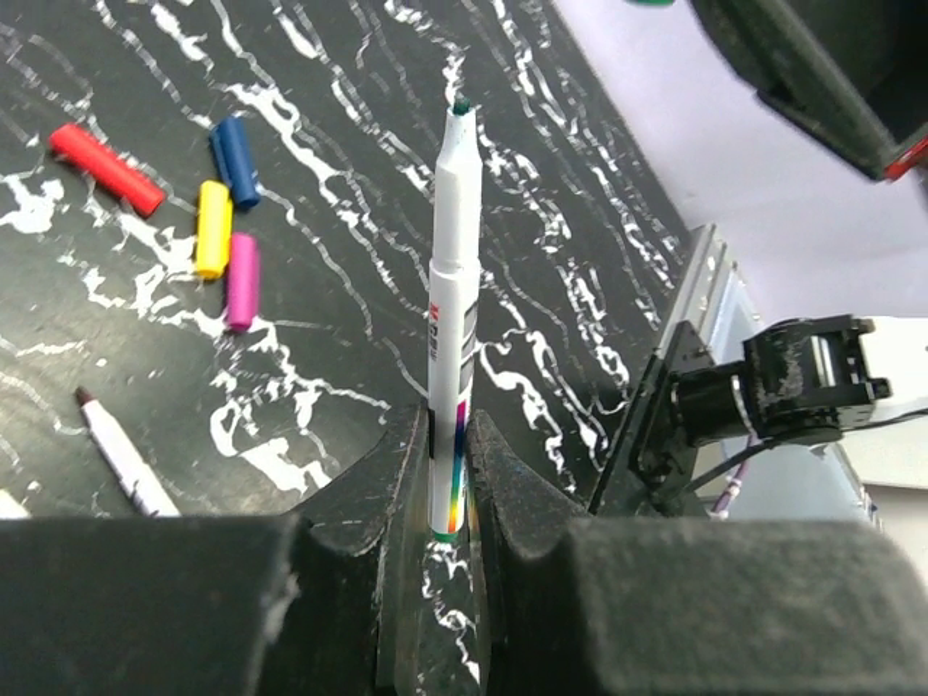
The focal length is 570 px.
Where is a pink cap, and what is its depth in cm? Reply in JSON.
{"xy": [242, 290], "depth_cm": 24.7}
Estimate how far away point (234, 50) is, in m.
0.29
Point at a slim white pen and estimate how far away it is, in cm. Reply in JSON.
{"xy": [139, 485], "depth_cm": 20.1}
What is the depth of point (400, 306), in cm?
31.9
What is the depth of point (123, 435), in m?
0.20
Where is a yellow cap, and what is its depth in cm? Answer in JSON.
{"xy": [213, 224], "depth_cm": 24.5}
